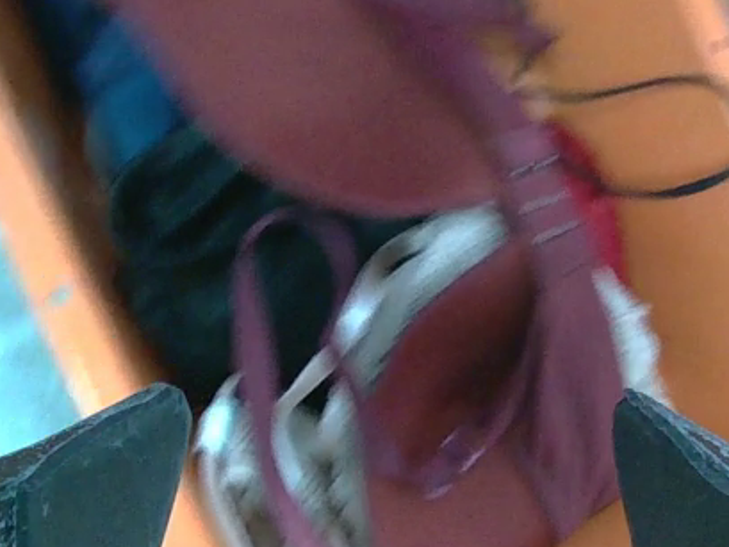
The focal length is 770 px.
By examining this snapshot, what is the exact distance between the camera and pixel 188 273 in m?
0.261

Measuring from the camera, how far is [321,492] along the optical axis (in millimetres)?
266

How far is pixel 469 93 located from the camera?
26.5 cm

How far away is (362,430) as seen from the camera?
0.830 ft

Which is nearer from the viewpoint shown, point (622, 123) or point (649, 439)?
point (649, 439)

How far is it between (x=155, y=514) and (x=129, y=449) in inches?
0.72

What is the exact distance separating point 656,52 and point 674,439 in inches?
10.36

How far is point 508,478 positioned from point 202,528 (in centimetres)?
11.7

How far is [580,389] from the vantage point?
0.284 metres

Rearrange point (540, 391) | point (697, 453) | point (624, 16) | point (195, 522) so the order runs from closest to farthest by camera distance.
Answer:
point (697, 453) < point (195, 522) < point (540, 391) < point (624, 16)

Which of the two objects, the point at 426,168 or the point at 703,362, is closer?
the point at 426,168

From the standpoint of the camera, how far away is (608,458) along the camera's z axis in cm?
29.7

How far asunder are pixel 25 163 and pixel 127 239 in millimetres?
39

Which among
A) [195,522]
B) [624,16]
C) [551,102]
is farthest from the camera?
[551,102]

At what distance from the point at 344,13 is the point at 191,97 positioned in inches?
2.64

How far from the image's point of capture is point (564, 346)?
27.5 centimetres

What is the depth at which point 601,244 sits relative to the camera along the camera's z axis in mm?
324

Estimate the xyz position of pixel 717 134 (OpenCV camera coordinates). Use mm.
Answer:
(150, -59, 319)

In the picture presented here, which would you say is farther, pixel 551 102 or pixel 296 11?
pixel 551 102

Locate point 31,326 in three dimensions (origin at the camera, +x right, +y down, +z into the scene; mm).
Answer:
(-137, 23, 329)

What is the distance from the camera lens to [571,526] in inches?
11.74

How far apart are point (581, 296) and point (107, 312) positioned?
16.2 cm

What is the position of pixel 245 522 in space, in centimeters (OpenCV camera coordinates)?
(-3.9, 8.3, 25.5)
